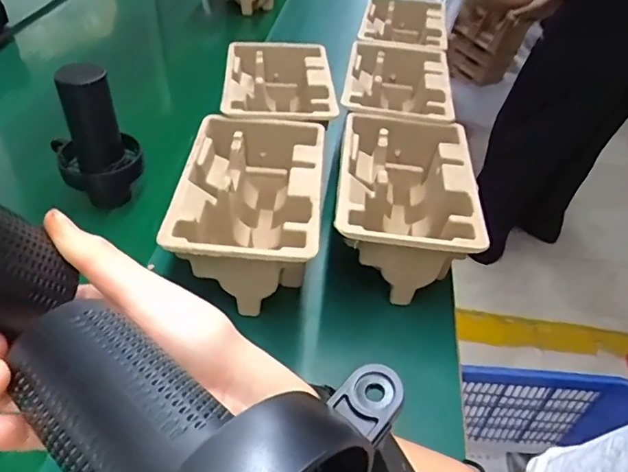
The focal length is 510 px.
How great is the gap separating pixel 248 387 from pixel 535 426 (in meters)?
1.02

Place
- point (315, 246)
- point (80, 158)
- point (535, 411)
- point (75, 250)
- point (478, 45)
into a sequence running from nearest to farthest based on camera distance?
point (75, 250) → point (315, 246) → point (80, 158) → point (535, 411) → point (478, 45)

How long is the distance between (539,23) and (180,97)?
3.547 feet

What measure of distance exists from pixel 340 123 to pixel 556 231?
4.135 feet

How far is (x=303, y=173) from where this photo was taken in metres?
0.53

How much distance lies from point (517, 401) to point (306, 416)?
99.2 centimetres

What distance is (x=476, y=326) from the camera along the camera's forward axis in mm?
1367

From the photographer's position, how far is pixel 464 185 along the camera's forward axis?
0.53m

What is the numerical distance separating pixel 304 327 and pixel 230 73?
0.36 meters

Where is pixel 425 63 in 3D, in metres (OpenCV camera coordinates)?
(0.159, -0.246, 0.725)

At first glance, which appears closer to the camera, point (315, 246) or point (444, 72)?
point (315, 246)

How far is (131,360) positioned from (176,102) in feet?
5.22

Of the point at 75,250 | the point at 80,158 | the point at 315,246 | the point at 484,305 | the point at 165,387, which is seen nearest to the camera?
the point at 165,387

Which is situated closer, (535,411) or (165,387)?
(165,387)

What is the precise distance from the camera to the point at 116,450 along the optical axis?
0.17 metres

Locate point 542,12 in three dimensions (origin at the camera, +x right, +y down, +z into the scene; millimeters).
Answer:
(551, -539, 1226)

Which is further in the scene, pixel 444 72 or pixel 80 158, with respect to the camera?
pixel 444 72

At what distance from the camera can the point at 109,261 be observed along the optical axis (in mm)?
239

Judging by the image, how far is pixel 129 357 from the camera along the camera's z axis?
0.627 feet

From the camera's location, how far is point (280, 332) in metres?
0.54

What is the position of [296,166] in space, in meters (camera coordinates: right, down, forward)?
(-0.019, -0.075, 0.551)

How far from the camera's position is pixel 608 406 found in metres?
1.00

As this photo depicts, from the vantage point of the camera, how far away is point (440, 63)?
717mm
